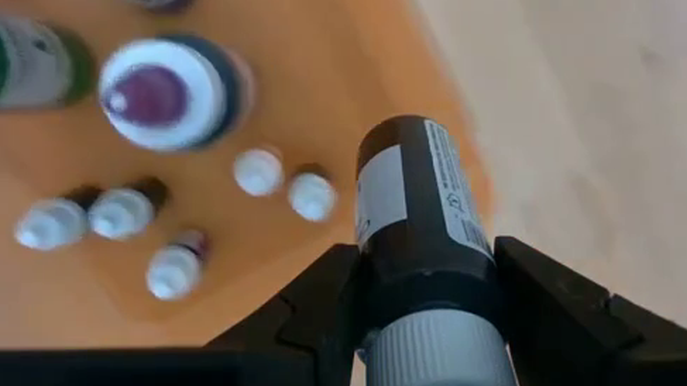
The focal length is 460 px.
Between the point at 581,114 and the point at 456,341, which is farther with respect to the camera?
the point at 581,114

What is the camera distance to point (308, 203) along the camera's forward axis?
7.28 inches

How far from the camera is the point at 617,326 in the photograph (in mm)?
61

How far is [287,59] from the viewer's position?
208 millimetres

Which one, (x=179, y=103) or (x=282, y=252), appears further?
(x=282, y=252)

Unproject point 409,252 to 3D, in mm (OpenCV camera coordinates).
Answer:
(13, 11, 87)

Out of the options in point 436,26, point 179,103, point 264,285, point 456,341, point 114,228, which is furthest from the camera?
point 264,285

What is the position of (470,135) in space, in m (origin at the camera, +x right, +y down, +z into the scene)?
(0.064, -0.029, 0.222)

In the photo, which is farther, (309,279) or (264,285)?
(264,285)

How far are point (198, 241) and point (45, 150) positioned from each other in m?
0.08

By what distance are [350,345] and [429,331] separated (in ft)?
0.05

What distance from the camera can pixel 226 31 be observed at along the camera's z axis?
203 millimetres

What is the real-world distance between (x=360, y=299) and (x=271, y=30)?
0.15 meters

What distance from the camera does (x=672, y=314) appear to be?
0.26m

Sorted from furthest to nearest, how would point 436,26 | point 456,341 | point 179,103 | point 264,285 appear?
point 264,285 → point 436,26 → point 179,103 → point 456,341

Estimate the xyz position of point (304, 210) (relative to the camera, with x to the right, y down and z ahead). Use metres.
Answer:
(-0.015, 0.007, 0.186)

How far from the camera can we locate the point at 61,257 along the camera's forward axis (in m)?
0.22

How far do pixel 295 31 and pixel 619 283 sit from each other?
0.733 ft

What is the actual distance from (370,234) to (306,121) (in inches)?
4.89

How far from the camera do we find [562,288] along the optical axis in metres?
0.07

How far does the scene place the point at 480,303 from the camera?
0.08 metres

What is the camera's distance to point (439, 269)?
0.269 feet

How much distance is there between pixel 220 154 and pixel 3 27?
0.09 m
